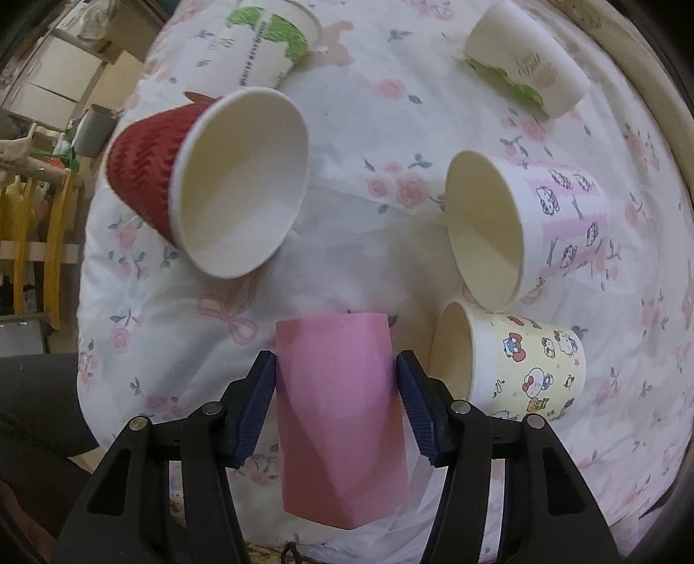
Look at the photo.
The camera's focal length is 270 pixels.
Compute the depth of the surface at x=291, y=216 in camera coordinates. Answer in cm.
14.5cm
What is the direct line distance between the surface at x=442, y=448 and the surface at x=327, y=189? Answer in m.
0.134m
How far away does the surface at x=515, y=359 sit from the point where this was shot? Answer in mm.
79mm
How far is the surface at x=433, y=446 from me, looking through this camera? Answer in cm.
6.3cm
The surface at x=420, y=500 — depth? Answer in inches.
5.0in
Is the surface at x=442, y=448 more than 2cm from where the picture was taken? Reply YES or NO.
YES
